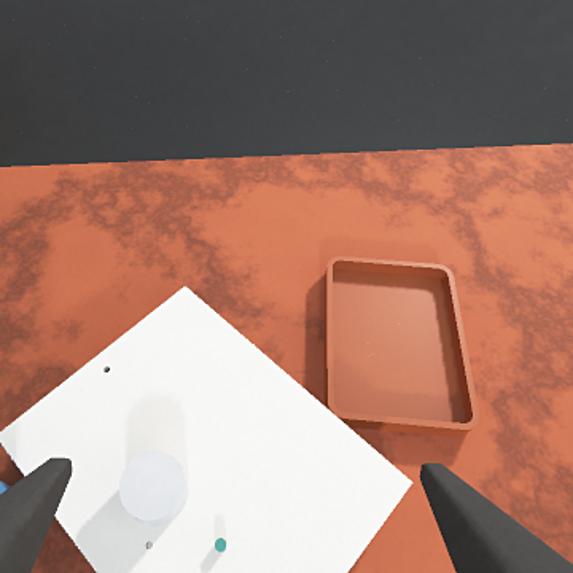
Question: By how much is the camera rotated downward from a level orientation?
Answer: 55°.

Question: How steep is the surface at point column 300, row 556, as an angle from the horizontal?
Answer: 0°.

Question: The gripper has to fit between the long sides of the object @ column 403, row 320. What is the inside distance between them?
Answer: 0.103 metres.

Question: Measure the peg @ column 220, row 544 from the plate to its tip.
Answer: 0.007 metres.

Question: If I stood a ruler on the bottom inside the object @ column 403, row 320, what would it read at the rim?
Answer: 0.014 metres.

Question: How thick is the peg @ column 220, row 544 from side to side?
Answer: 0.007 metres.

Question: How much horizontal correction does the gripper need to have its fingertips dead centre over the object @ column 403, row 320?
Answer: 0.202 metres.

